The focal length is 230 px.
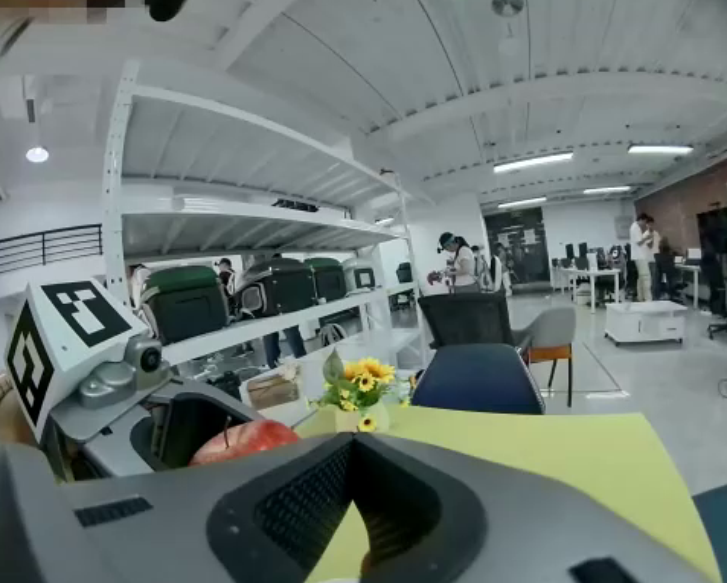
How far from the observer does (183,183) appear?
1.07 metres

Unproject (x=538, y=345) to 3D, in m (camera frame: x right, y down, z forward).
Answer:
(1.140, 0.318, 1.275)

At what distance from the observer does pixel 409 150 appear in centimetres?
334.2

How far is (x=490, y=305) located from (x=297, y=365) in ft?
2.99

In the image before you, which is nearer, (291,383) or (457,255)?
(291,383)

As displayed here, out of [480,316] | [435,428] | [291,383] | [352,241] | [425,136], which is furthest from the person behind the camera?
[425,136]

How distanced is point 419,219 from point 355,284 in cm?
461.7

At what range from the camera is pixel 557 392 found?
1595 mm

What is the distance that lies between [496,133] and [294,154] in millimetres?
3266

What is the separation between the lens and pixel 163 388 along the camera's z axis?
0.13 metres

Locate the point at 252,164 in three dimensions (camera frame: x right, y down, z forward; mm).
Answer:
(-614, -737, 1167)

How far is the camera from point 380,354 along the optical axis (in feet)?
5.11

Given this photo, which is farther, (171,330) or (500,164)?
(500,164)

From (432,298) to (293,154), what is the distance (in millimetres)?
1096

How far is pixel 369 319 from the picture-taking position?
2.43 meters

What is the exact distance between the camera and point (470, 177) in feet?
14.65

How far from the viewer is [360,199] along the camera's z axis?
2.16 meters

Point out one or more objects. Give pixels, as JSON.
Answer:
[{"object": "apple", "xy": [256, 438]}]
